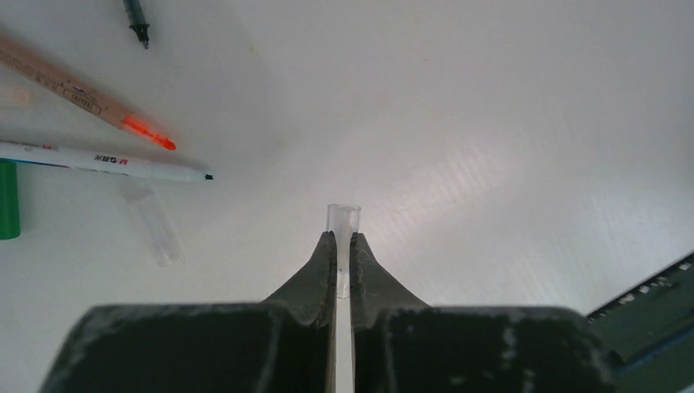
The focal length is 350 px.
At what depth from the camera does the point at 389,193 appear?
21.4 cm

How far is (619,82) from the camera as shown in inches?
8.39

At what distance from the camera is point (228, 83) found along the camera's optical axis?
18.3cm

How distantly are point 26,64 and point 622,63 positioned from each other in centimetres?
32.0

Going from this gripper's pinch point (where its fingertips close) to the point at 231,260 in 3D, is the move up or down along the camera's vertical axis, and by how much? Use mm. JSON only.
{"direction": "down", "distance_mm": 21}

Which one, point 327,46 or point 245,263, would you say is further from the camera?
point 245,263

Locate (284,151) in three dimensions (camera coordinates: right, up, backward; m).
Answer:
(-0.036, 0.026, -0.198)

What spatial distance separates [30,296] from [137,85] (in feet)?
0.46

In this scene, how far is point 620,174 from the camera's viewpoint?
233mm

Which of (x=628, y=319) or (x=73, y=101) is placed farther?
(x=628, y=319)

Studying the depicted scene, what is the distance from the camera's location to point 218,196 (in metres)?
0.20

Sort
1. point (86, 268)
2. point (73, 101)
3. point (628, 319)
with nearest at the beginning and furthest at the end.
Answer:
point (73, 101), point (86, 268), point (628, 319)

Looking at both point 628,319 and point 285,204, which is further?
point 628,319

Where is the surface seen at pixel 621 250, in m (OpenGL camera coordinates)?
(0.198, -0.039, -0.252)

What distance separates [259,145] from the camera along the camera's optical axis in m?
0.20

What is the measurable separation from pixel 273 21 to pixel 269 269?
0.14 meters

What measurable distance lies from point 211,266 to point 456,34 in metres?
0.20

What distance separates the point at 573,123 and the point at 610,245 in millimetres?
99

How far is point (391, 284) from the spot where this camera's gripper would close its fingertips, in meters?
0.06

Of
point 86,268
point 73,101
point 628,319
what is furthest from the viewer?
point 628,319

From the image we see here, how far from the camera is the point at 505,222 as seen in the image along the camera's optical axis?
0.23 meters

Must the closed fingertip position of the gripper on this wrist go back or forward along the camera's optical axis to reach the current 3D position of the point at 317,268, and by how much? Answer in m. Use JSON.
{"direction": "back", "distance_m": 0.048}

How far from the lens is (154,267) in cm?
20.8

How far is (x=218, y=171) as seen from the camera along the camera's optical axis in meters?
0.20

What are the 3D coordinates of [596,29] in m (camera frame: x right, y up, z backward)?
(0.143, 0.097, -0.202)

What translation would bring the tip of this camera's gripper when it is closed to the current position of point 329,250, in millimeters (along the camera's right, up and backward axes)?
(-5, 0, 32)
